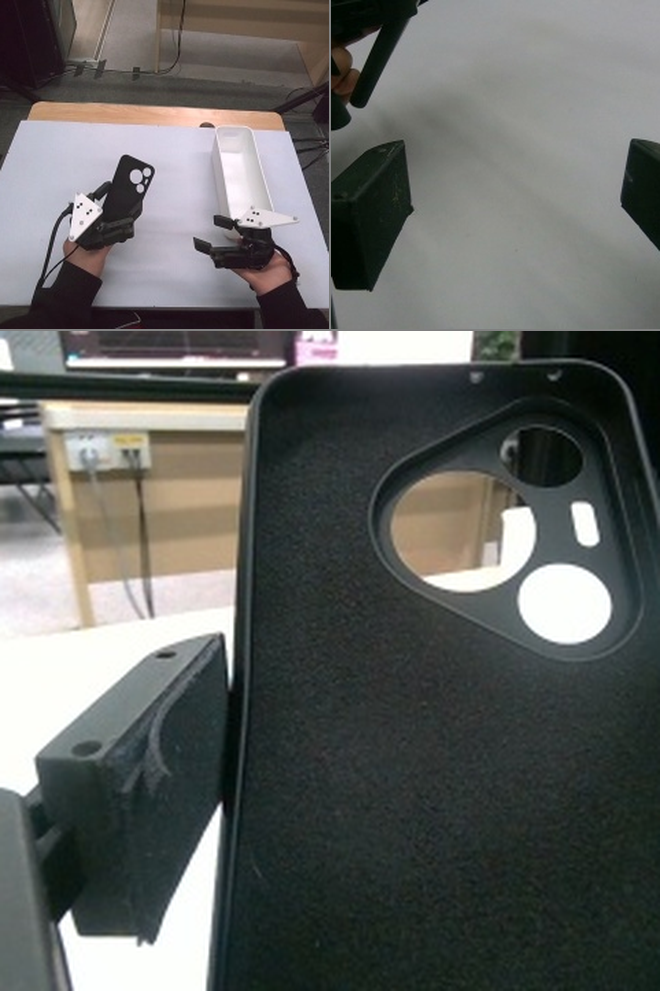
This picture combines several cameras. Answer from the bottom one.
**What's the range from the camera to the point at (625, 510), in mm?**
102 mm

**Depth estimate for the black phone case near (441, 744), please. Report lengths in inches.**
3.6 in

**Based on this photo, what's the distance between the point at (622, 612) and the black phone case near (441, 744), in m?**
0.039 m

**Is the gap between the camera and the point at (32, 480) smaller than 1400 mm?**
no

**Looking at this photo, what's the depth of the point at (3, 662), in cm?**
43.4 cm

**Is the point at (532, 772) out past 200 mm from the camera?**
no

